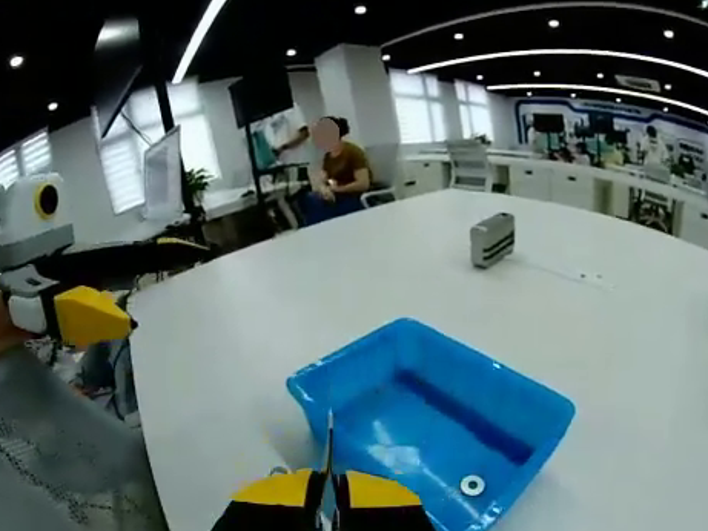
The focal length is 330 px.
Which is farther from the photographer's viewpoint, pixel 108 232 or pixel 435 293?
pixel 108 232

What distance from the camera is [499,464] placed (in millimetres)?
174

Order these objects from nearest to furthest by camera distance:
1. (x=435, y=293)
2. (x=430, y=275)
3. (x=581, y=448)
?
(x=581, y=448)
(x=435, y=293)
(x=430, y=275)

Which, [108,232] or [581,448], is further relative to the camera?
[108,232]

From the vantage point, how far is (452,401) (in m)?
0.233

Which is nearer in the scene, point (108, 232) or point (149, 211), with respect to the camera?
point (149, 211)

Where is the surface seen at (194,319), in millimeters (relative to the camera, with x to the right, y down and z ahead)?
(-239, 77, 440)

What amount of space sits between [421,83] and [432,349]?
19.183 feet

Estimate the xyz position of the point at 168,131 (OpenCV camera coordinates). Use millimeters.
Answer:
(-498, -395, 741)

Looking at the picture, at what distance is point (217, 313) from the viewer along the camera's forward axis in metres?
0.450

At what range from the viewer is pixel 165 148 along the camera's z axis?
2.337 feet

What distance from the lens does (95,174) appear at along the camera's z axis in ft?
9.388

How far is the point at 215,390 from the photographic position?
28.6 centimetres

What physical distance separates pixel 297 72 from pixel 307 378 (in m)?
4.795

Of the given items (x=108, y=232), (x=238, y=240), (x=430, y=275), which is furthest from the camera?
(x=108, y=232)

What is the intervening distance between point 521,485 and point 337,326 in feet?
0.932

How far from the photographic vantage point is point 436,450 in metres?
0.195

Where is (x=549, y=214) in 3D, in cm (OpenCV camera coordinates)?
(53.5, -15.8, 77.1)

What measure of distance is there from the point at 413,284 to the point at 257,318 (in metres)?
0.224

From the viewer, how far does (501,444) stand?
18.8 centimetres

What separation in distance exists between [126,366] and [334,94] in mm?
3672

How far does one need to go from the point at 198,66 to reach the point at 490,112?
5540mm

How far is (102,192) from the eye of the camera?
295.1 cm
